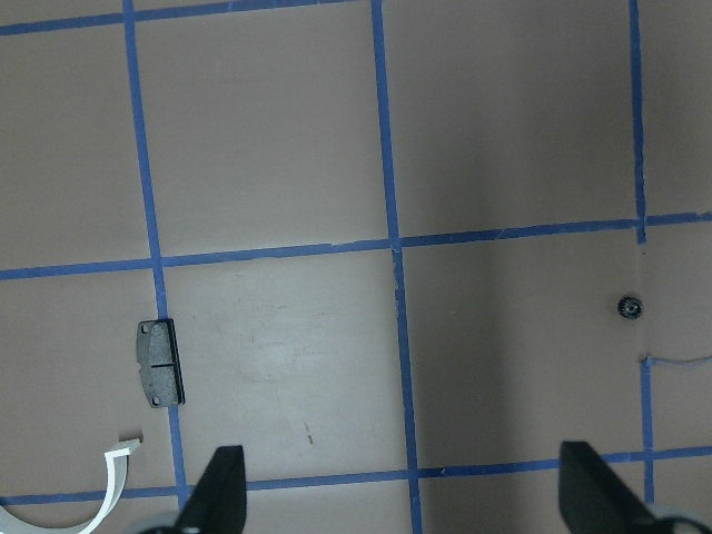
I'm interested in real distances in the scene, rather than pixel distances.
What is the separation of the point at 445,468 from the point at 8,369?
462 mm

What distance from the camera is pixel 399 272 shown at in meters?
0.515

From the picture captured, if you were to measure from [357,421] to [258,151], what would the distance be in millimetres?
289

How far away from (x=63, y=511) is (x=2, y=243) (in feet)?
0.942

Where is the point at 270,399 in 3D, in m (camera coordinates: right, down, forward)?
(-0.090, 0.134, 0.528)

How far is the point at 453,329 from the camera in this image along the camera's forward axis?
0.520 m

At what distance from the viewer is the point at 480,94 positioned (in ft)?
1.637

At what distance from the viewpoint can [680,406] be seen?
1.718 feet

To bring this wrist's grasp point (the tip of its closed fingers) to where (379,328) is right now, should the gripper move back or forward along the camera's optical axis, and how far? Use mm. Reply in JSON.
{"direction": "forward", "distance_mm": 360}

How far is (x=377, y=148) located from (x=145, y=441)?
0.382 meters

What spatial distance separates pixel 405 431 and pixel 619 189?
12.65 inches

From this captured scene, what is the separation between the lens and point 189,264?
1.698 feet

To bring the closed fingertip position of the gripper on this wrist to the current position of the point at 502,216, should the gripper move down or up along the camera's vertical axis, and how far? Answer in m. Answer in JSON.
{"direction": "up", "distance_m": 0.109}

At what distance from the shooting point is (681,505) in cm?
53.3

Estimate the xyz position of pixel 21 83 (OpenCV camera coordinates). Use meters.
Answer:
(-0.331, -0.182, 0.504)

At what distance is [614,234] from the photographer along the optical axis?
20.06 inches

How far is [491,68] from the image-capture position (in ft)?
1.630

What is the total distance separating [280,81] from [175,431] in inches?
14.52

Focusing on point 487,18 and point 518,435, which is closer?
point 487,18

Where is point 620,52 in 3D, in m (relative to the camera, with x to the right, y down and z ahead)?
(0.251, -0.208, 0.494)

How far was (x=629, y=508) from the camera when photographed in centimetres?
11.1

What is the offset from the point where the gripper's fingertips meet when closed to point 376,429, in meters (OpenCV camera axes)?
(0.006, 0.108, 0.370)

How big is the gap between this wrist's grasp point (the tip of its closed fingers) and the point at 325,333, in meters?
0.365
